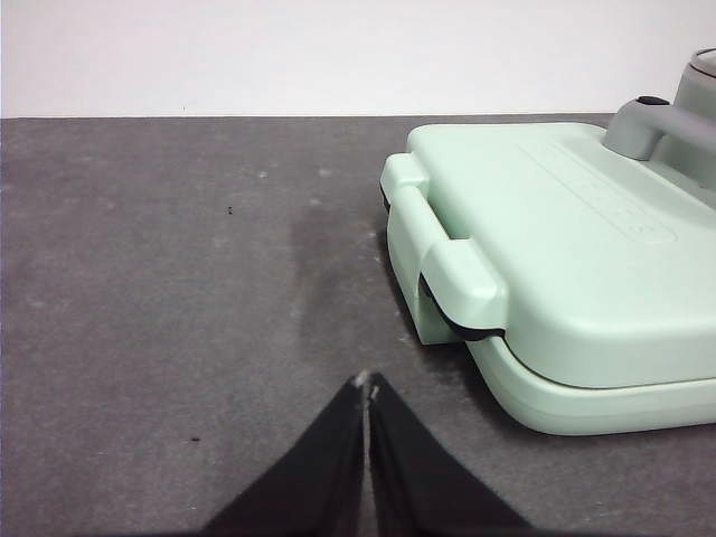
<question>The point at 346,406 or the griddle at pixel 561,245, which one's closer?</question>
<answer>the point at 346,406</answer>
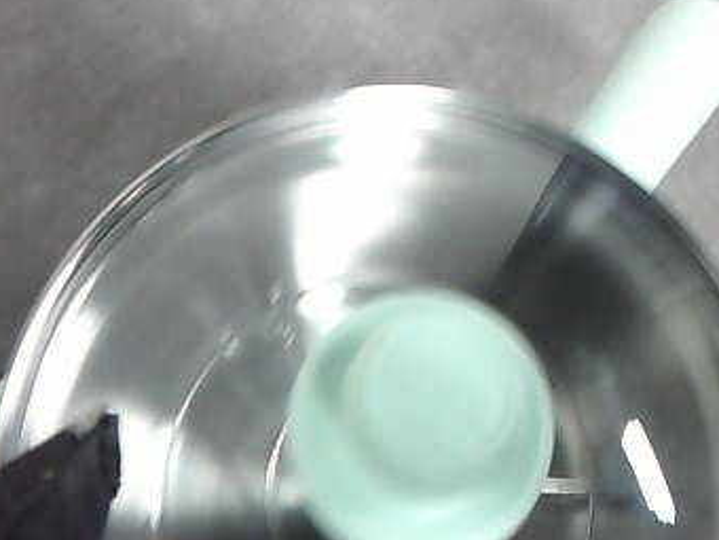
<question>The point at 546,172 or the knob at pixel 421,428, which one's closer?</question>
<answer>the knob at pixel 421,428</answer>
